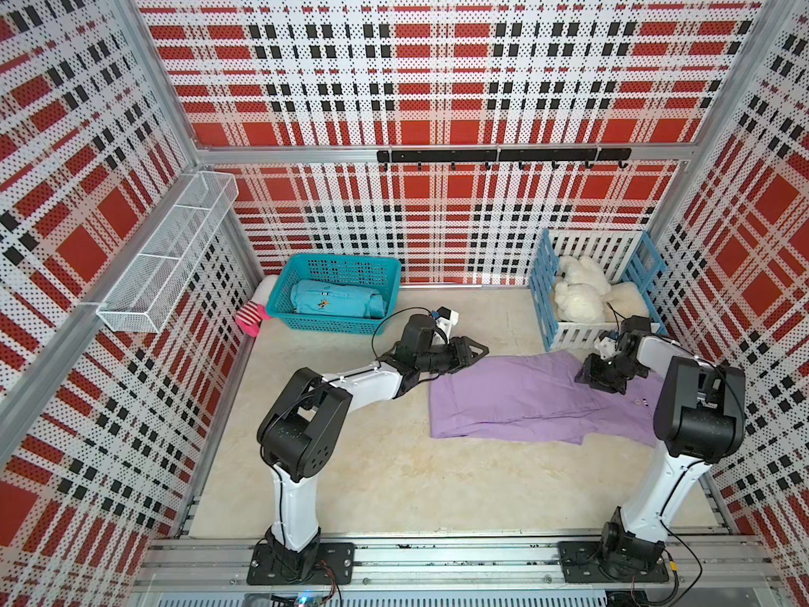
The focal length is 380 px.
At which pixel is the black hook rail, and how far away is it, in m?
(590, 155), 0.900 m
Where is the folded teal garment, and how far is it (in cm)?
(308, 297), 110.0 cm
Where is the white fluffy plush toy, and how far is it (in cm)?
(582, 285), 101.8 cm
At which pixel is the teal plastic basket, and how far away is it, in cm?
(344, 294), 109.7 cm
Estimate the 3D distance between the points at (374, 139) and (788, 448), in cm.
106.2
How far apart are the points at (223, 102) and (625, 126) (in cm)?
90.3
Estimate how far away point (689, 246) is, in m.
0.976
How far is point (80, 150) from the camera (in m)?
0.628
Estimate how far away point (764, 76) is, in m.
0.760
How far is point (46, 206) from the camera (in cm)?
57.2
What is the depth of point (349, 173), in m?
0.979
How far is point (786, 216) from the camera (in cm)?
71.1
